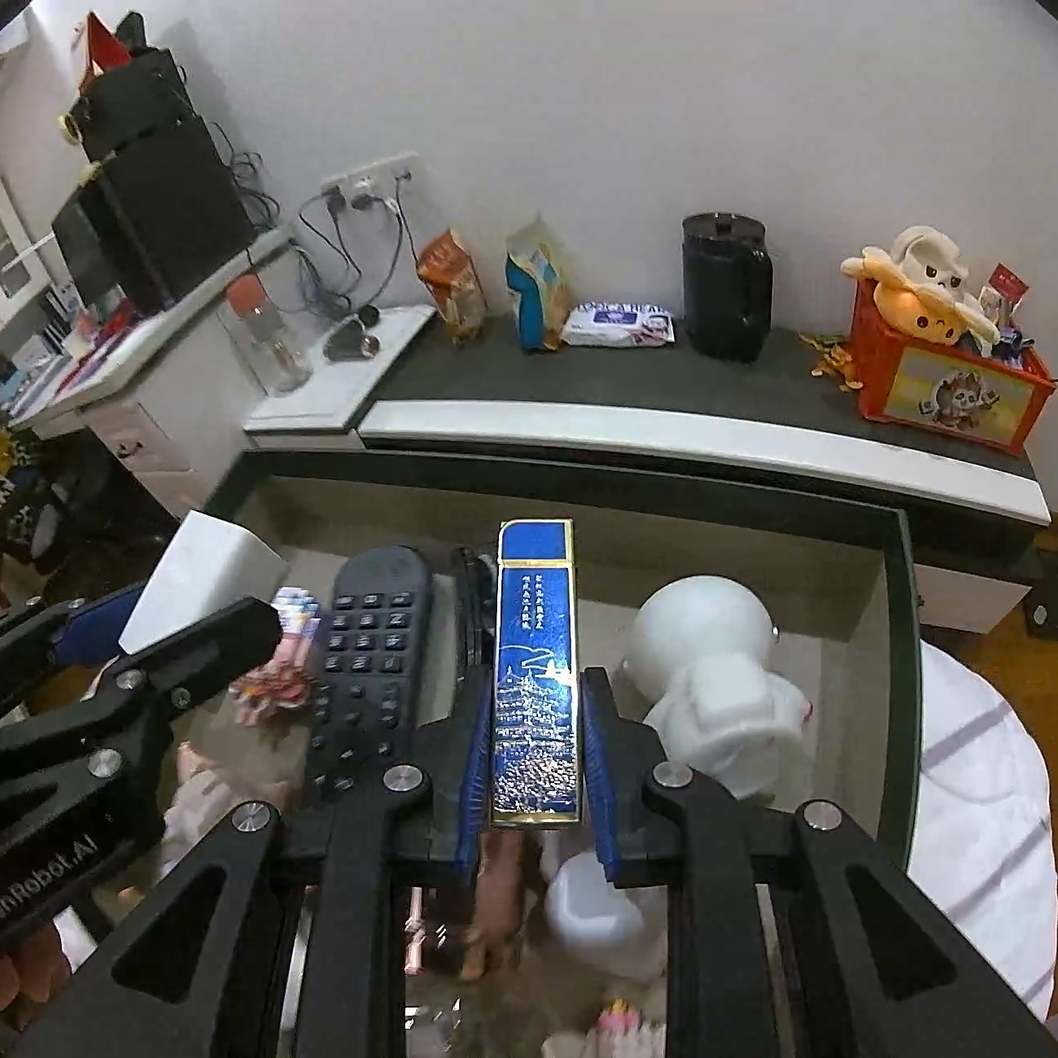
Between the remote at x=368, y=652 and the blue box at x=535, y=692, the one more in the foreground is the blue box.
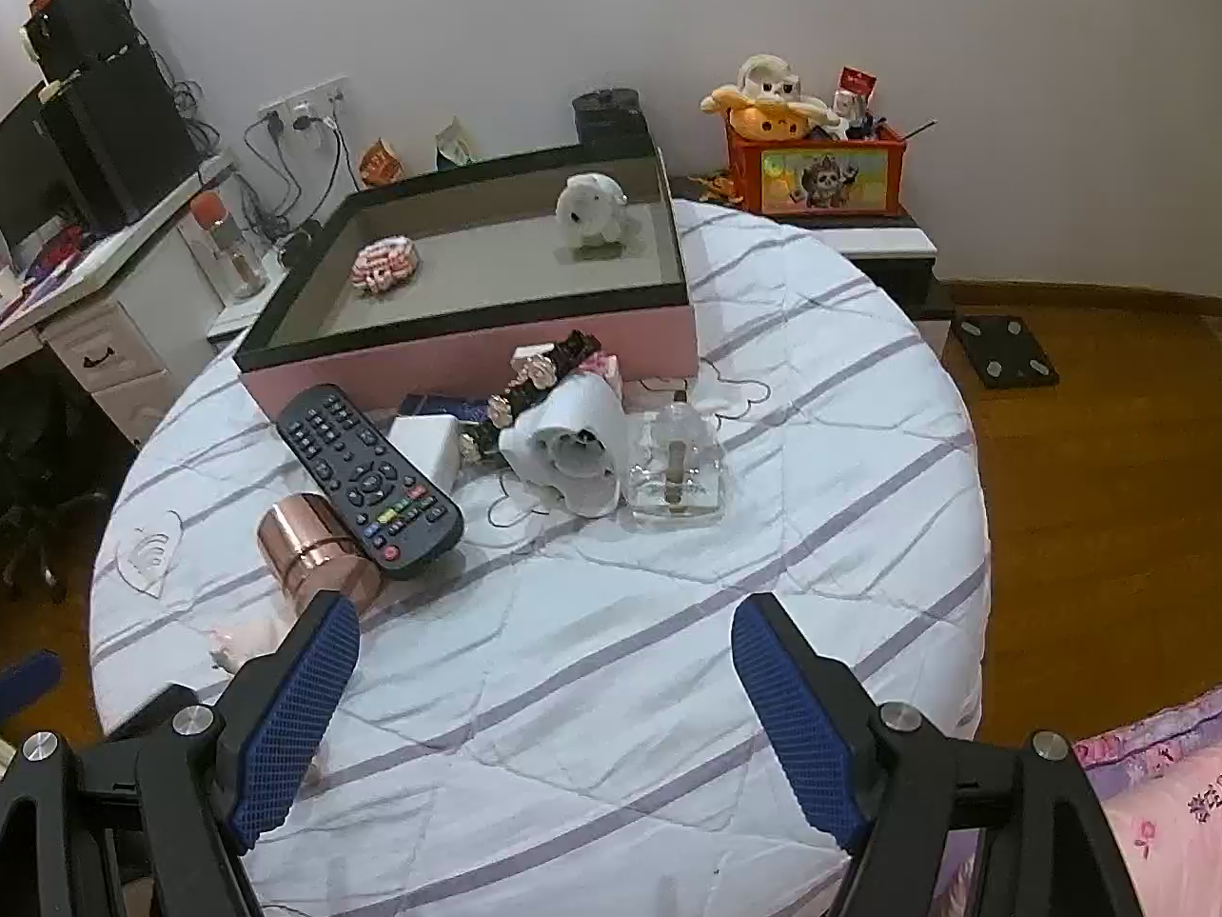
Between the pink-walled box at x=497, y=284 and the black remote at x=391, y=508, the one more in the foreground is the black remote.
